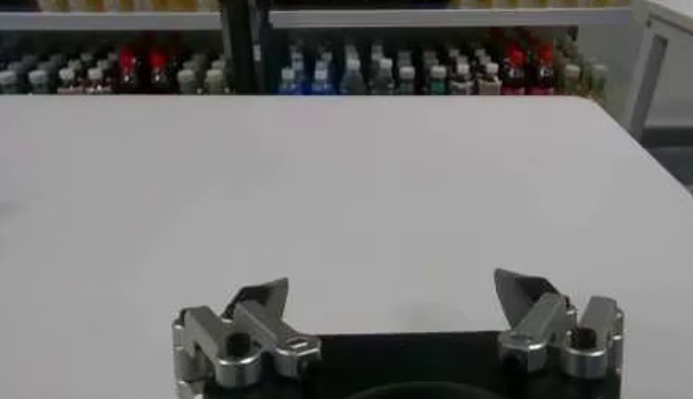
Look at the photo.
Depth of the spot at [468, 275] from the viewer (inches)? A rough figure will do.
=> about 13 inches
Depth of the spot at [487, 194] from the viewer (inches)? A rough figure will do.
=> about 17 inches
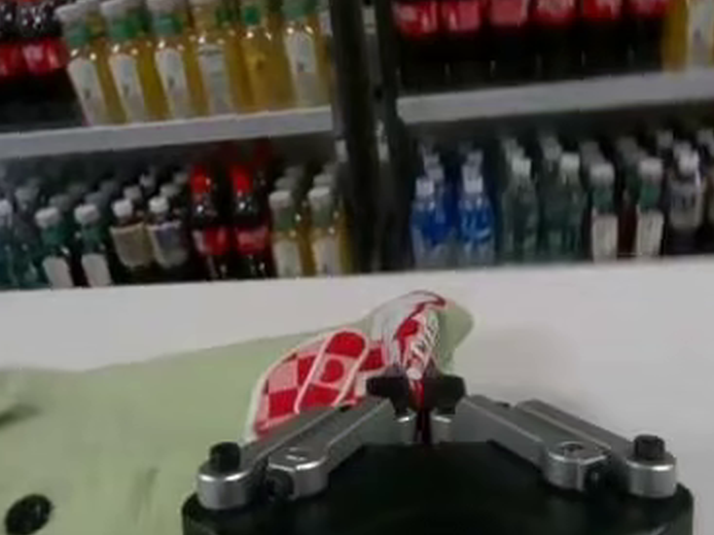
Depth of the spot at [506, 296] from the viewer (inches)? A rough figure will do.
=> about 13 inches
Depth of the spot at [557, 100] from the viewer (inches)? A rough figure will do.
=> about 39 inches
